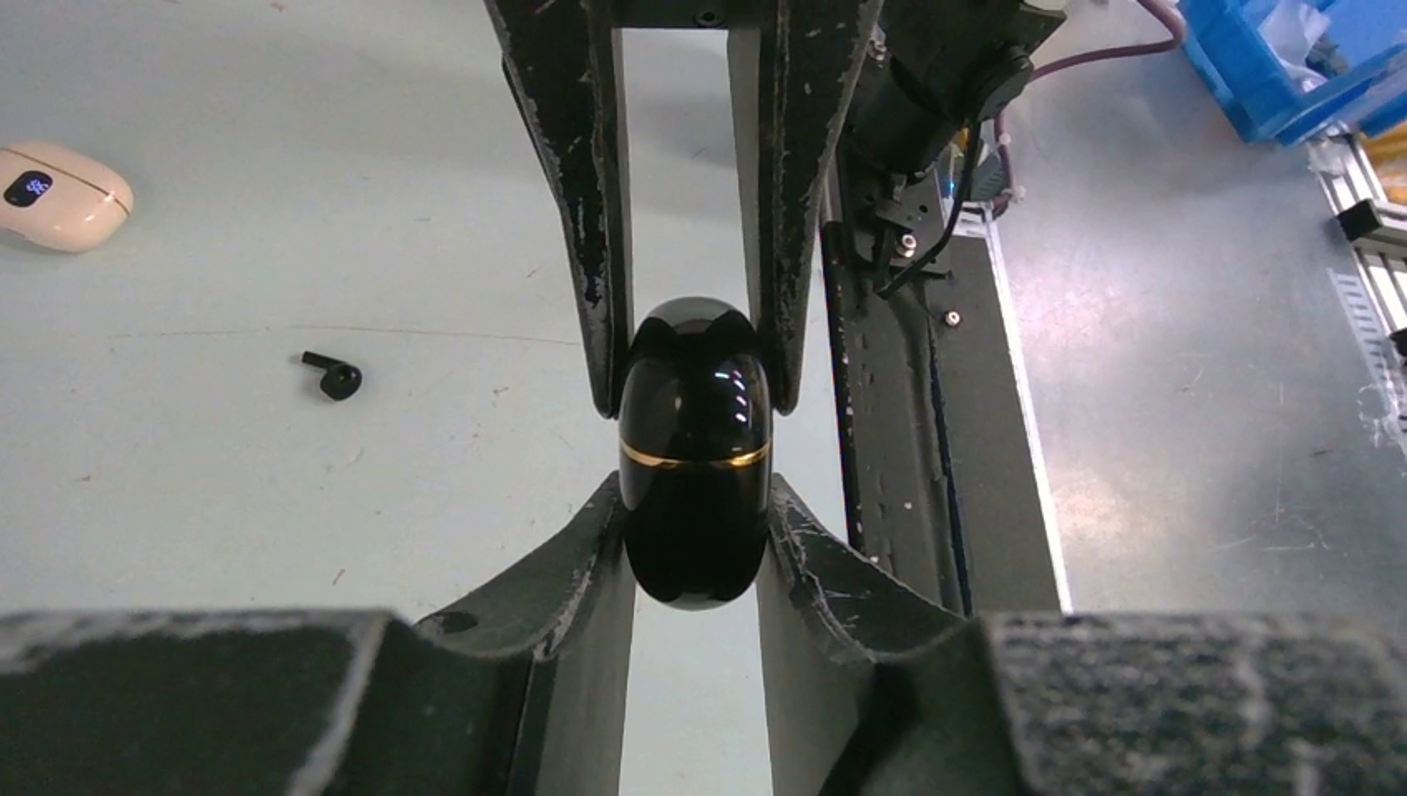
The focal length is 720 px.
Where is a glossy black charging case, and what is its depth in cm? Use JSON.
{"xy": [694, 451], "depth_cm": 9.9}
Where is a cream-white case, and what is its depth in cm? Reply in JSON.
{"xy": [58, 171], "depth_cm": 31.3}
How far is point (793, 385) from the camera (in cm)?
12.0
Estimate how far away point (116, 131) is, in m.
0.350
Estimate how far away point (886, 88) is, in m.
0.435
